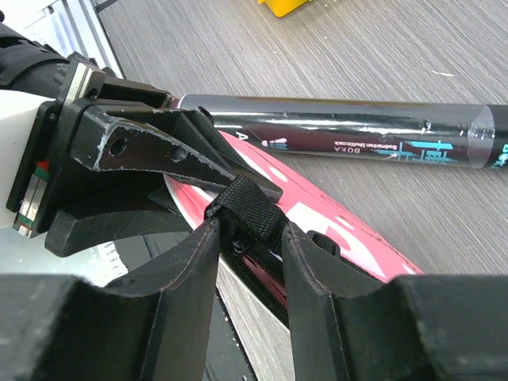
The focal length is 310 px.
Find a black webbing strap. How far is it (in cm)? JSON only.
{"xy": [251, 218], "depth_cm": 14.4}
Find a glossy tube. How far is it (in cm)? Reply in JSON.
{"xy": [461, 135], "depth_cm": 29.9}
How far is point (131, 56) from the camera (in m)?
0.50
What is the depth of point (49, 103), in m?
0.11
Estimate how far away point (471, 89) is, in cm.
37.0
